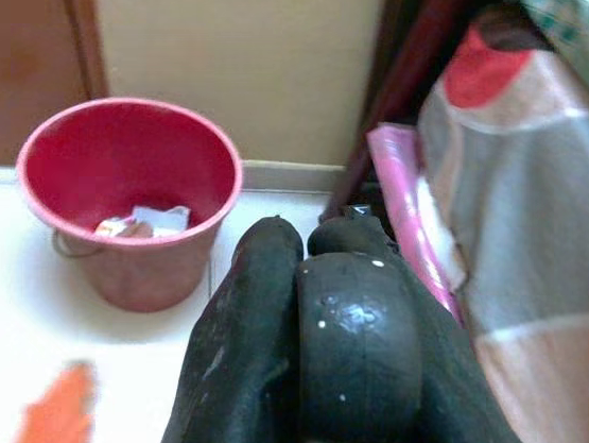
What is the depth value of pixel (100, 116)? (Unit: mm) 652 mm
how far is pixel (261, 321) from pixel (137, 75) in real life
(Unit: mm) 740 mm
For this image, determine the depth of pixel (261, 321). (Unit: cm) 6.1 cm
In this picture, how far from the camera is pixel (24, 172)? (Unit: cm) 56.5 cm
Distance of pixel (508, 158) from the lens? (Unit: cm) 44.0 cm
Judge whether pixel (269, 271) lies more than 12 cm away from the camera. no
